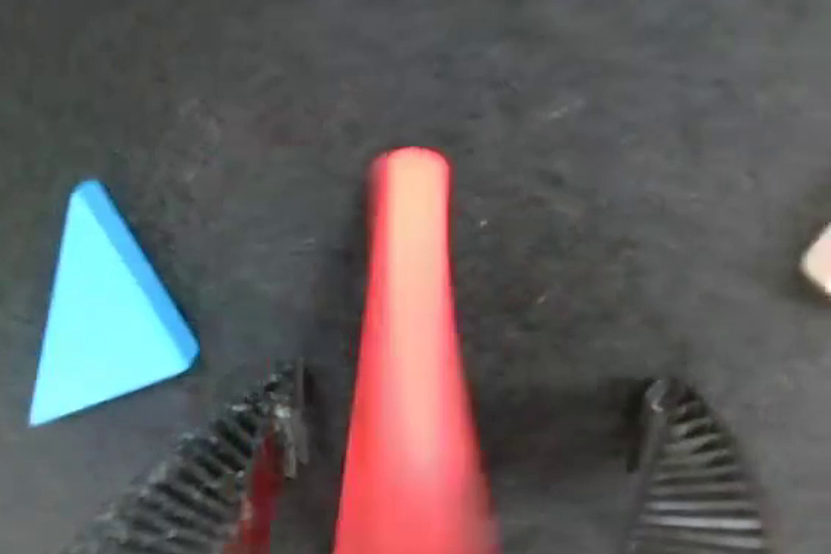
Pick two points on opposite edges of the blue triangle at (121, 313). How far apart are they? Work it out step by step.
True size ≈ 2.6 cm
Edges: (50, 300), (189, 326)
Size in the image = sqrt((189 - 50)^2 + (326 - 300)^2) = 141 px
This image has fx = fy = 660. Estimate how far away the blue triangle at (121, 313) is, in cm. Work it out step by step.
Depth = focal length * true size / size in the image = 660 * 2.6 / 141 = 12.2 cm
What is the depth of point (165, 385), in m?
0.130
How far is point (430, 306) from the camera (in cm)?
10.5
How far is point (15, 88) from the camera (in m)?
0.105
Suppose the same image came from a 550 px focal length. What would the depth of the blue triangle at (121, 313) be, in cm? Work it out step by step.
Depth = focal length * true size / size in the image = 550 * 2.6 / 141 = 10.1 cm
